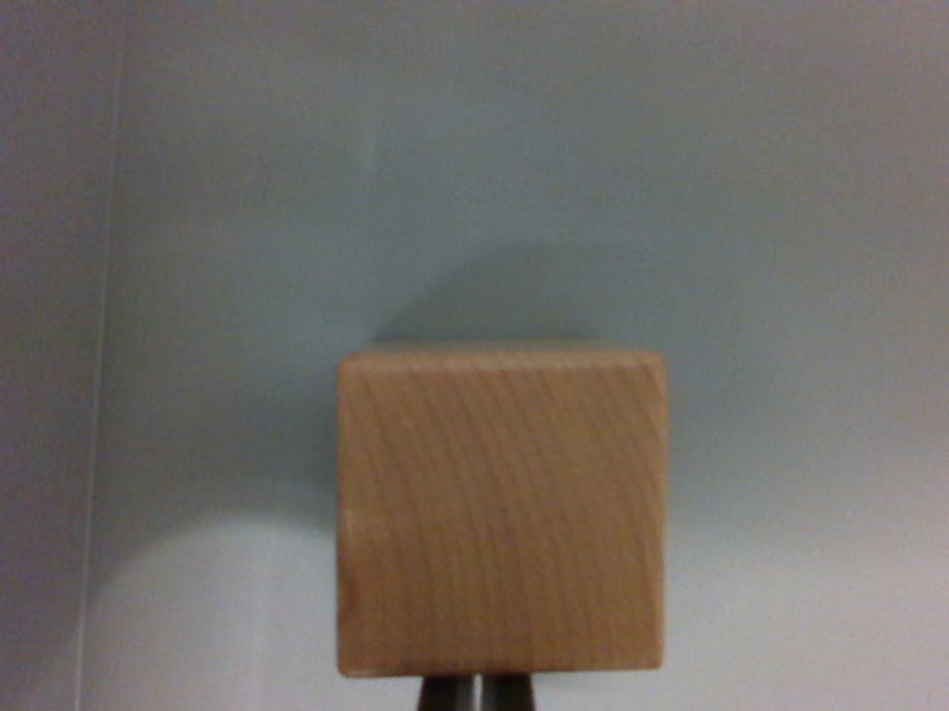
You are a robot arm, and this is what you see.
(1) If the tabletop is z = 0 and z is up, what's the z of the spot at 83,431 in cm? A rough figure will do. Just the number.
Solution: 0
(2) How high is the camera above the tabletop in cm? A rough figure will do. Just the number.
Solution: 16
